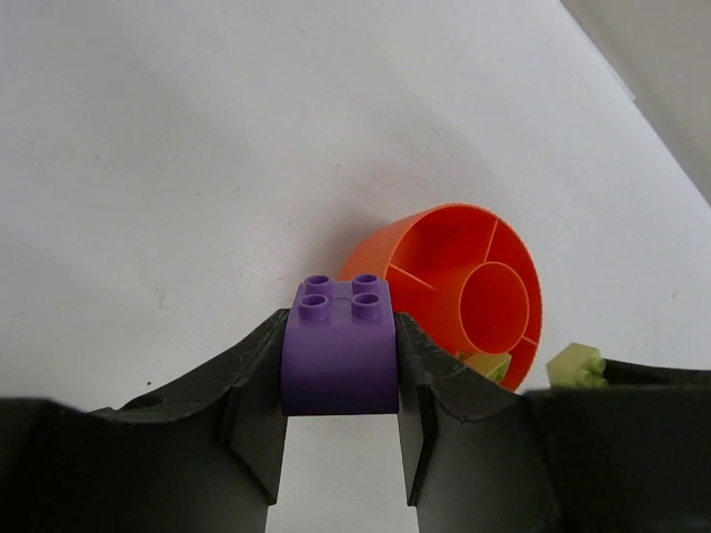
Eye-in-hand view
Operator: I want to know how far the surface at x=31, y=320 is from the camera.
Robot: roughly 26.4 cm
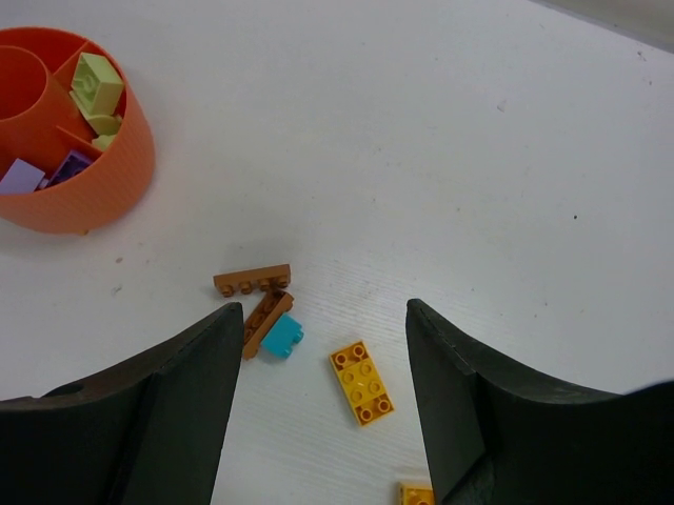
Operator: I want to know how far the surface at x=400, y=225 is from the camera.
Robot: roughly 40.8 cm
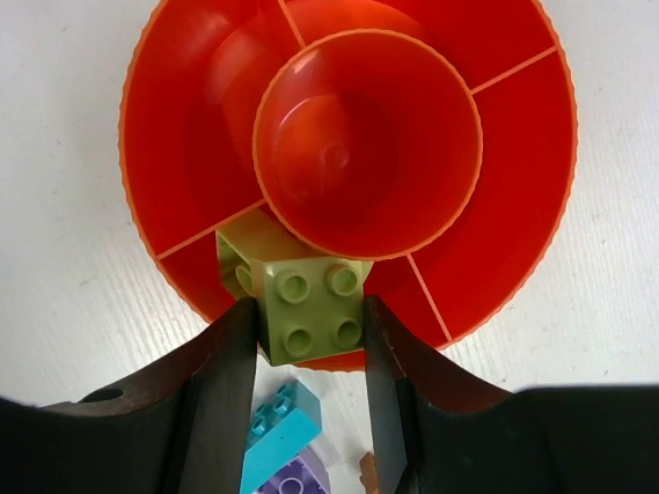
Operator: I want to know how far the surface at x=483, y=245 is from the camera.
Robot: roughly 17.9 cm
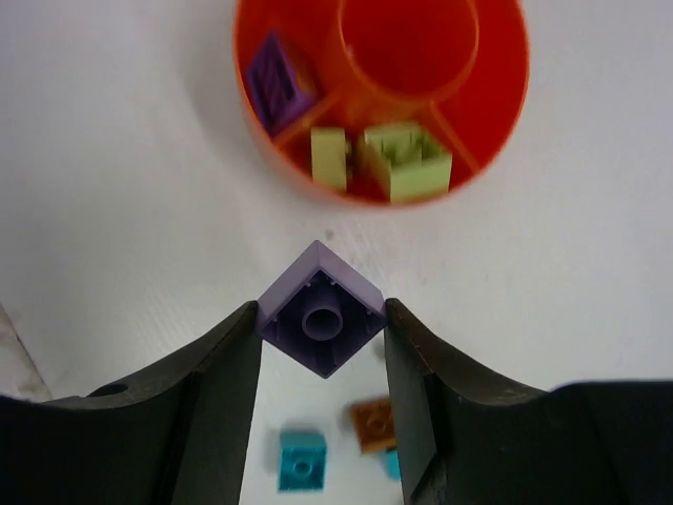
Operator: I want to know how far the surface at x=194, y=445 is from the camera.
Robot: roughly 7.7 cm
